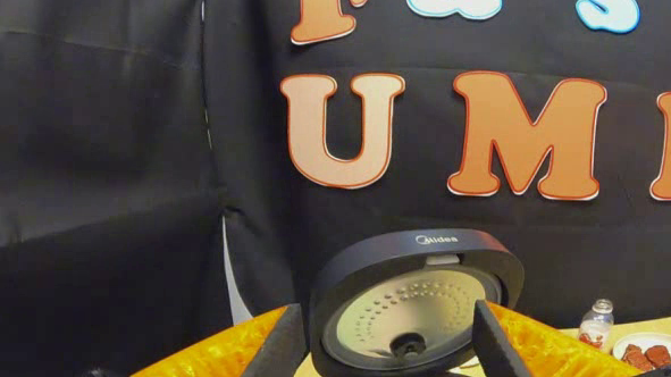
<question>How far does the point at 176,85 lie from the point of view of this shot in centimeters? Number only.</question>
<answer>85.7</answer>
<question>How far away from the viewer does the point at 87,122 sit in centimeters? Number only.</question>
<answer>59.0</answer>
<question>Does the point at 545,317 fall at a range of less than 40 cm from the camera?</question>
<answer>No.</answer>
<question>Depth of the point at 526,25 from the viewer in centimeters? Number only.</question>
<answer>67.4</answer>
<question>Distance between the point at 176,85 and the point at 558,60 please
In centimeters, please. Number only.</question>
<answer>95.0</answer>
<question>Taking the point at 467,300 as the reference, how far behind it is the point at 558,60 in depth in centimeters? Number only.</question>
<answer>30.1</answer>
